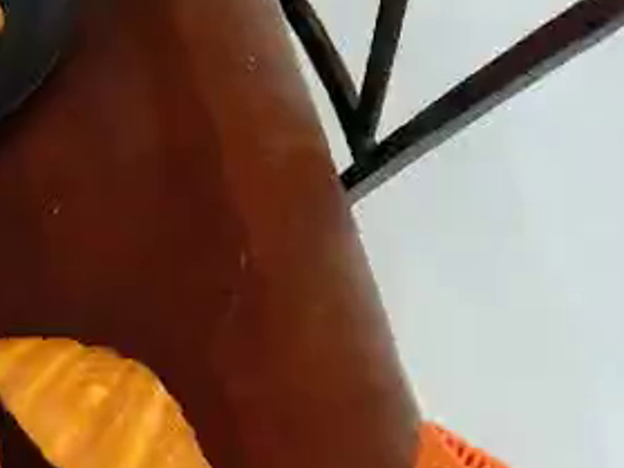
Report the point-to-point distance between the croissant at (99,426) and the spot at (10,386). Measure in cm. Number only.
5.2
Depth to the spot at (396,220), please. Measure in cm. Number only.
128.7
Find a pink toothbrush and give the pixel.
not visible
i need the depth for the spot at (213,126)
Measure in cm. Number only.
34.9
